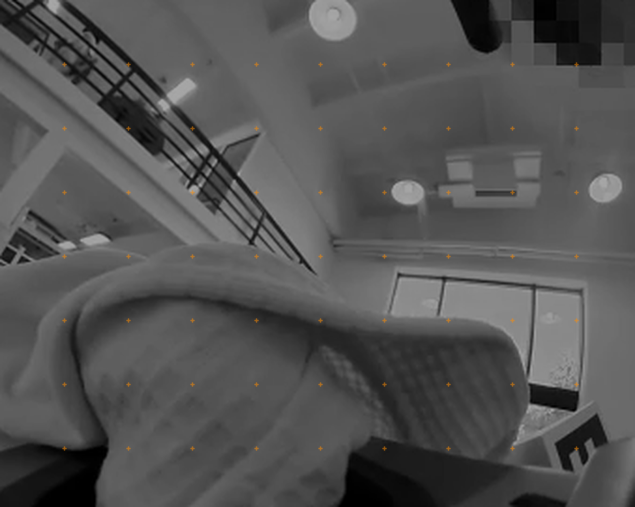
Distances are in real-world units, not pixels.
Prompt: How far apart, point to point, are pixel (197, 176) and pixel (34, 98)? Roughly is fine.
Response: roughly 6 ft

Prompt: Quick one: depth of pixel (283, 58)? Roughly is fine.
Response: Roughly 15 ft.

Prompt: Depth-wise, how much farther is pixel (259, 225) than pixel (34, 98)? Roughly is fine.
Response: Looks like 9 ft.

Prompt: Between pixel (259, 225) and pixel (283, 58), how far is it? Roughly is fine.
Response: It's about 10 ft.

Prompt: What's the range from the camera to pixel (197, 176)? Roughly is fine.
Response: 10 ft from the camera.

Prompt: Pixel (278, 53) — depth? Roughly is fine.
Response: Pixel (278, 53) sits about 14 ft away.

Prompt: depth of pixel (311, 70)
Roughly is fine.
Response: It's roughly 15 ft from the lens.

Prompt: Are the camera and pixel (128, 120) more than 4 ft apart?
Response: Yes

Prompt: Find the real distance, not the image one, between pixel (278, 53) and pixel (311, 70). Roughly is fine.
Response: It comes to 2 ft.

